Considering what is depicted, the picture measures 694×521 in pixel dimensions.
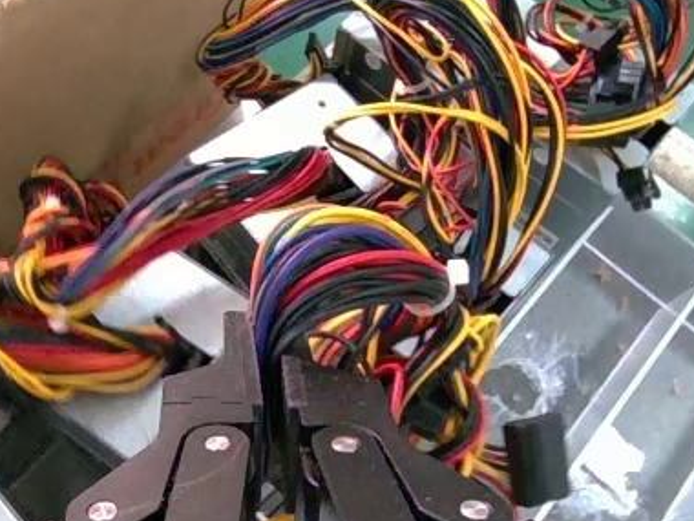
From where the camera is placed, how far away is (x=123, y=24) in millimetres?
410

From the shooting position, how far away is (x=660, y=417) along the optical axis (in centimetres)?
55.9

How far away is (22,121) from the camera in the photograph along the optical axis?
384mm

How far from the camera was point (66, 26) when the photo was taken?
1.229 feet

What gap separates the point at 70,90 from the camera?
15.85 inches
